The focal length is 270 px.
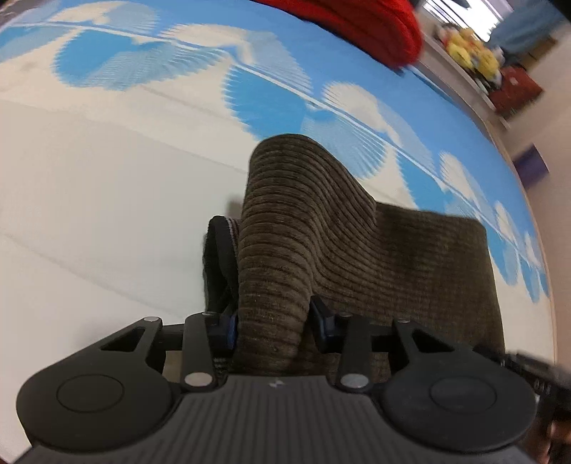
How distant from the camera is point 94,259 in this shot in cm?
16.8

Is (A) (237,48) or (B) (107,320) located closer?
(B) (107,320)

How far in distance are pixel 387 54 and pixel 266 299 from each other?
827 millimetres

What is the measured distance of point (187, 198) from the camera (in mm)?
222

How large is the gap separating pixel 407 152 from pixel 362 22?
1.463 ft

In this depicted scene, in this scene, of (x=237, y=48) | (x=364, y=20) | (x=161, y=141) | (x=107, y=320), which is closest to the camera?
(x=107, y=320)

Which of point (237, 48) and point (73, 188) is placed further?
point (237, 48)

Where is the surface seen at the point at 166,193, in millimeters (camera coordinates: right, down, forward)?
(-97, -39, 215)

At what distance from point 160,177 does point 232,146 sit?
8.6cm

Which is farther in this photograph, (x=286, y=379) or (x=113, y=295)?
(x=113, y=295)

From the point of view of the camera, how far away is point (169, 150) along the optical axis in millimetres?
232

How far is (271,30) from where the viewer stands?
437 millimetres

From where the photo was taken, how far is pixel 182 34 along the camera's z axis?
31.9 centimetres

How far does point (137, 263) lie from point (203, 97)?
210mm

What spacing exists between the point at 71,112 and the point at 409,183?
484 mm

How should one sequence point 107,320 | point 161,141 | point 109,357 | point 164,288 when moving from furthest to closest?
point 161,141, point 164,288, point 107,320, point 109,357

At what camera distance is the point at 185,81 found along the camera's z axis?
27.6 cm

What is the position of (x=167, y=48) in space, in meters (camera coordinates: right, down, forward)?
(-0.163, -0.278, 0.290)

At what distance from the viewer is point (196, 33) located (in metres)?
0.333

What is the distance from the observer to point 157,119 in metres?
0.239

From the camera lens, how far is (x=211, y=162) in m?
0.247

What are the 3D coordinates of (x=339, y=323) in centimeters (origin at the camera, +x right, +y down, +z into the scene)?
(2.5, 3.5, 10.4)
